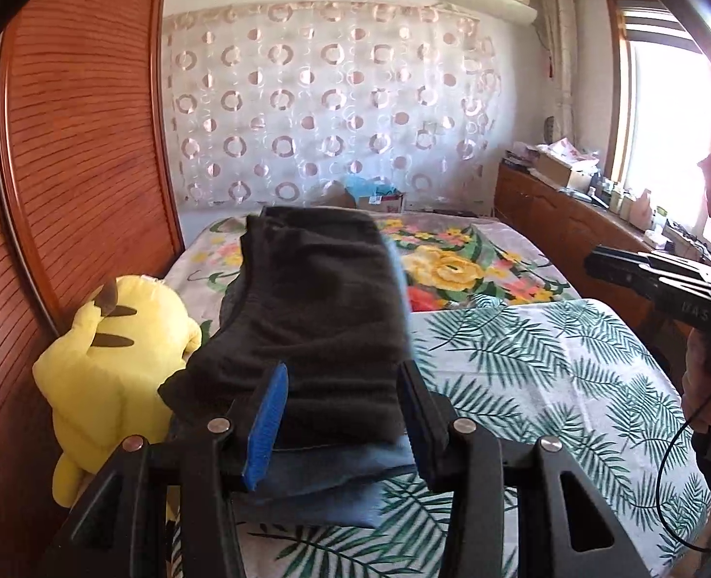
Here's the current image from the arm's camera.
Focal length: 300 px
In the depth comparison of the spot at (204, 92) and the spot at (281, 307), the closer one is the spot at (281, 307).
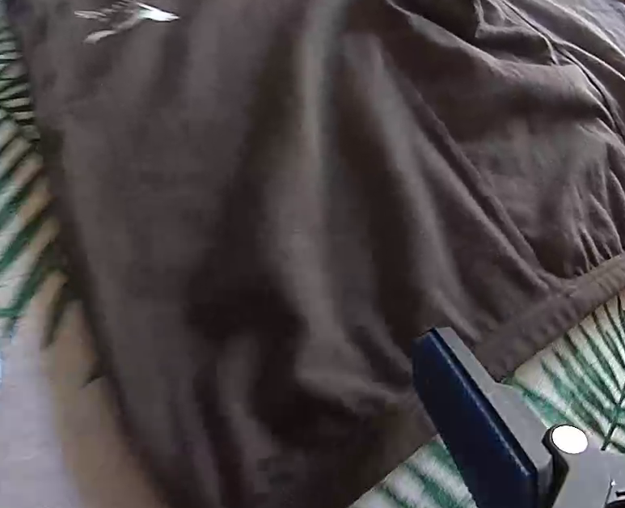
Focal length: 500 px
In the depth comparison of the spot at (411, 69) and the spot at (382, 410), the closer one is the spot at (382, 410).
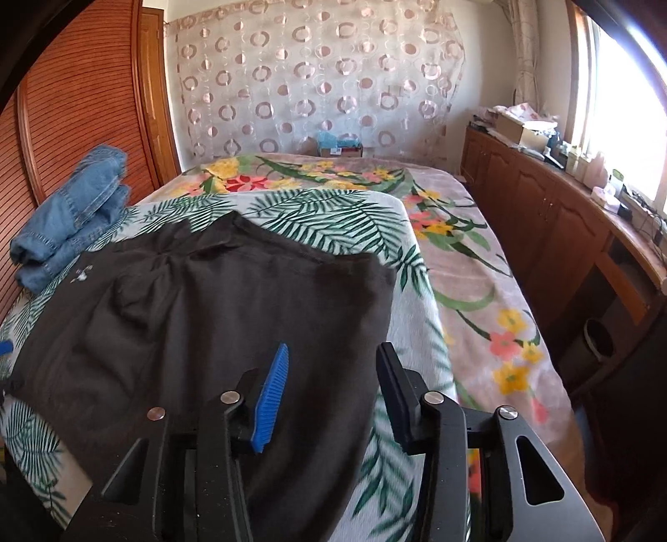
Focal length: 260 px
In the depth comparison of the spot at (212, 152) and the spot at (441, 115), the closer one is the spot at (441, 115).
